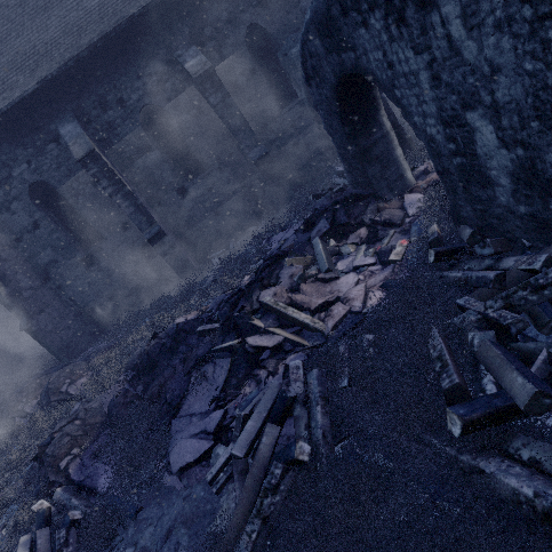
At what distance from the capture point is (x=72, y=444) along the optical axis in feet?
22.7

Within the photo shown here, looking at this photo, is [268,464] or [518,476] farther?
[268,464]

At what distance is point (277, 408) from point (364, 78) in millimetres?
6084

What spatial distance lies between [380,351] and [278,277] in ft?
10.9

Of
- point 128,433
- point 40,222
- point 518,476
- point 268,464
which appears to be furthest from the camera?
point 40,222

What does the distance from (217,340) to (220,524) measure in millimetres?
3619

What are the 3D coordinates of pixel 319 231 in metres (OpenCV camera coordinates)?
(1.01, -0.98, 8.43)

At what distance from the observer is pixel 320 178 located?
47.5ft

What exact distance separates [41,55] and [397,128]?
419 inches

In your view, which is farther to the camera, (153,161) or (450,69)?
(153,161)

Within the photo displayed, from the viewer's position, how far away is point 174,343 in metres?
7.90

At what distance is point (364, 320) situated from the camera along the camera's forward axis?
4.98 m

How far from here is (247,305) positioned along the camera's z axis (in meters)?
7.11

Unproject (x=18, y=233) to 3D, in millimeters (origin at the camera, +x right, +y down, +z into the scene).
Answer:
(-8464, -1316, 12713)

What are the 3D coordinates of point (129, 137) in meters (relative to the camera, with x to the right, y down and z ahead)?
(-4.76, -4.45, 12.72)

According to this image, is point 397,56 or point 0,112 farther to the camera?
point 0,112

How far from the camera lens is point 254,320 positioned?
22.1 ft

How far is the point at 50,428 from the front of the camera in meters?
9.21

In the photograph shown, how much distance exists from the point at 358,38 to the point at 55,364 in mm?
14160

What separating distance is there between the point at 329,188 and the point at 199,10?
692 cm

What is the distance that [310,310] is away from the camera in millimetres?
6411

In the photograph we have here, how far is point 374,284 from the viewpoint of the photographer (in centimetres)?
637

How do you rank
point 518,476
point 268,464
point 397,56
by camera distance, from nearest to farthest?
point 518,476
point 268,464
point 397,56
